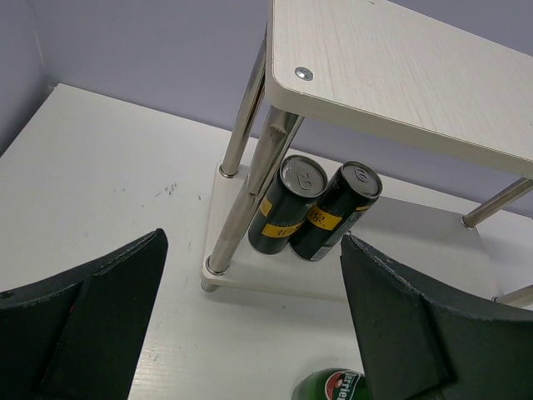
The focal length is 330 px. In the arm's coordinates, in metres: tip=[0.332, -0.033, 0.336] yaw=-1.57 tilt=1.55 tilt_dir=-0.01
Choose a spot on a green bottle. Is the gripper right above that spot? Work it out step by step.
Green bottle: at (334, 383)
Going straight down, the gripper lands at: (178, 373)
Error right in the picture: about 0.151 m
Error up in the picture: about -0.018 m
Picture right, in the arm's axes = (cos(yaw), sin(yaw)) = (cos(-1.57), sin(-1.57)) = (0.001, -1.000)
Picture up, in the arm's axes = (-sin(yaw), cos(yaw)) = (1.000, 0.001)
Move = error right * picture right + error up * picture up = 0.151 * (0.001, -1.000) + (-0.018) * (1.000, 0.001) = (-0.018, -0.151) m
New position = tip + move = (0.332, -0.033) + (-0.018, -0.151) = (0.314, -0.184) m
Distance to move = sqrt((-0.018)^2 + (-0.151)^2) = 0.152 m
Lined up (within 0.02 m)? 0.152 >= 0.02, so no
